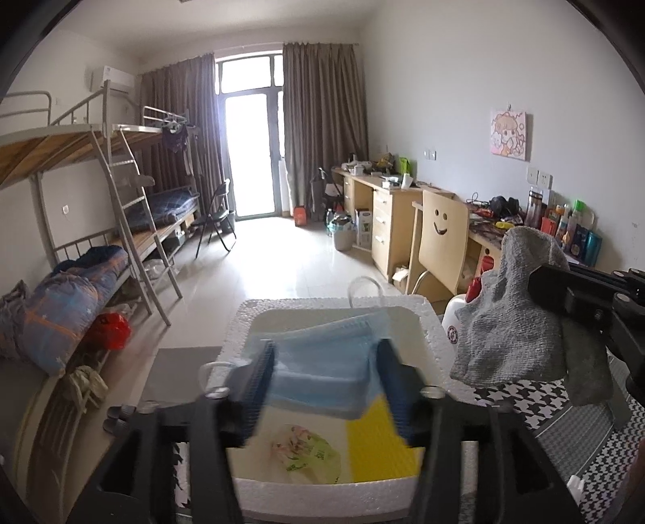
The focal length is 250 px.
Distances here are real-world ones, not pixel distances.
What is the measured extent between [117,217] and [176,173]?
210.9 centimetres

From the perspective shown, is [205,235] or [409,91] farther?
[205,235]

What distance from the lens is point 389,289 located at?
190.7cm

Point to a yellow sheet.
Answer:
(375, 448)

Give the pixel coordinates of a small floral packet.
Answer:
[306, 448]

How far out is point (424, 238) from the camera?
124.6cm

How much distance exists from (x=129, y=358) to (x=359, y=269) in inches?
77.72

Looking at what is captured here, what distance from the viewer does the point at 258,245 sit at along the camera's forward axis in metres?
2.73

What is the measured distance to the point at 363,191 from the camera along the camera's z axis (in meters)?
2.38

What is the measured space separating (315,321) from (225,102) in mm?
3858

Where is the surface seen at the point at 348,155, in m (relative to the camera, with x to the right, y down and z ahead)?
(0.356, -1.836, 3.301)

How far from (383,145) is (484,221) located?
7.354 feet

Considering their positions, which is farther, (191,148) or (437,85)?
(191,148)

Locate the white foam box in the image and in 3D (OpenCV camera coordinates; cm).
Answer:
[433,327], at (9.0, 3.8, 18.7)

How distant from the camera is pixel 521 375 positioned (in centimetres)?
7.7

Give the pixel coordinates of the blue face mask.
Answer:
(323, 363)

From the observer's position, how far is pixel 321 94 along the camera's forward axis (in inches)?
108.56

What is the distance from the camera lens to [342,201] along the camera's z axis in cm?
292.3

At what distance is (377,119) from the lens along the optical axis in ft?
8.89

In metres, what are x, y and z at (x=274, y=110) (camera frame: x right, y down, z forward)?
(-0.711, -2.457, 2.905)

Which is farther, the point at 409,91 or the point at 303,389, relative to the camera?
the point at 409,91
